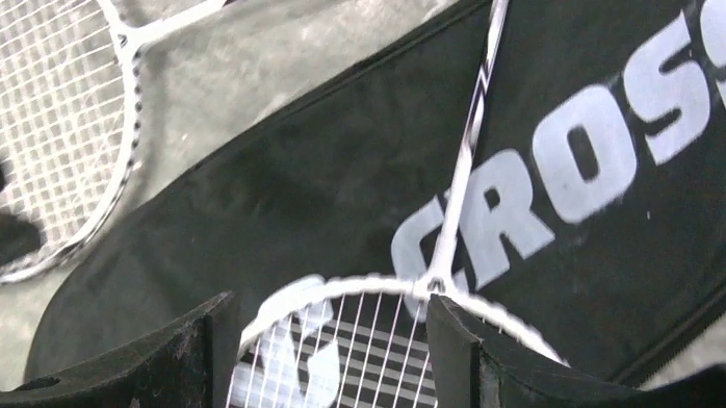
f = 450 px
How far are the tips of the gripper jaws from the black cover located at [643, 82]? A rough figure will do.
Answer:
0.18 m
To get my fingers lined up with the white-framed racket located at [21, 67], which way and how far do I move sideways? A rough figure will do.
Answer:
0.20 m left
If the end effector travels 0.1 m straight along where it's pointed, does it stop short of the white-framed racket located at [21, 67]?
Answer:
Yep
